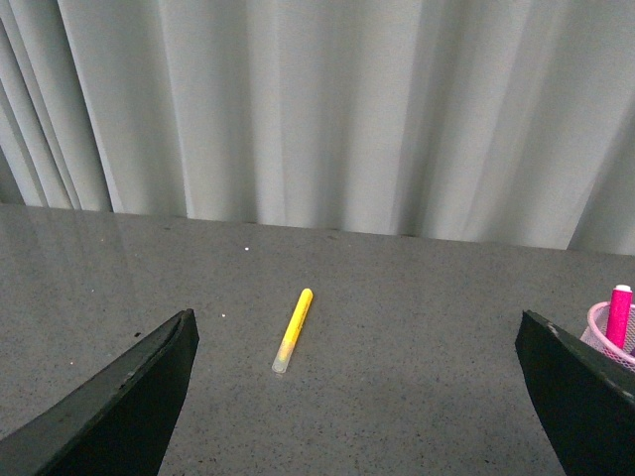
How far would the fingers have to move in a straight line to touch the pink pen at (x=622, y=295)? [centimetres]
39.1cm
